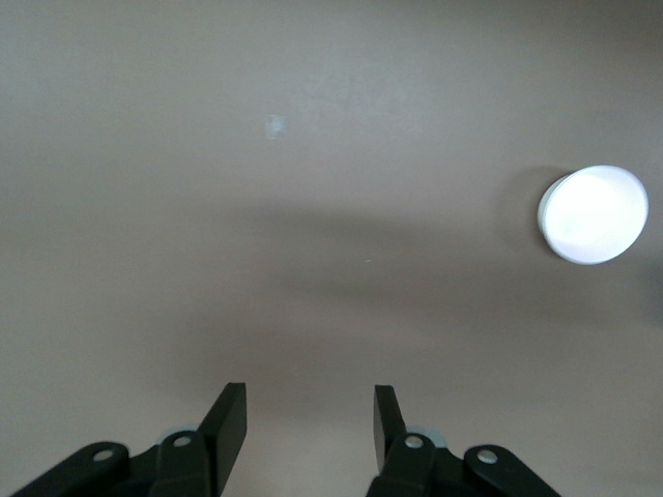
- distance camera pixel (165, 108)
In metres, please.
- Looks like 0.524 m.
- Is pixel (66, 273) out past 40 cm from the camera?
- yes
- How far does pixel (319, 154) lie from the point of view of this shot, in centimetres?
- Approximately 53.2 cm.
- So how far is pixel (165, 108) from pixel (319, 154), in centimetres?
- Around 21.2 cm, point to point.
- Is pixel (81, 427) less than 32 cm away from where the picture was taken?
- no
